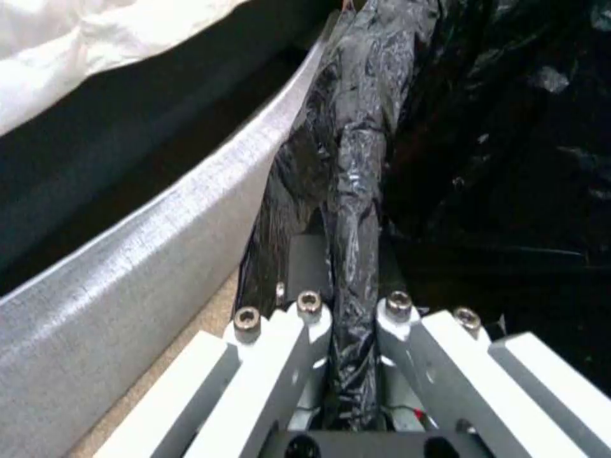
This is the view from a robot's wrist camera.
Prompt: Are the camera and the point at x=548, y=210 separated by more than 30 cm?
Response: No

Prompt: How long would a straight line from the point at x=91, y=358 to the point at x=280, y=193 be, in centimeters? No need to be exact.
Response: Approximately 29 cm

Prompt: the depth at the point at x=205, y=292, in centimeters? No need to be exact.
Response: Approximately 45 cm

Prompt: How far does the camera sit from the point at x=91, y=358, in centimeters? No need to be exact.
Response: Approximately 31 cm

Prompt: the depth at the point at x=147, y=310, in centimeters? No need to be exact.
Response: Approximately 35 cm

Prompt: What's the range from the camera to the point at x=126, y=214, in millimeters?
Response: Approximately 324 mm

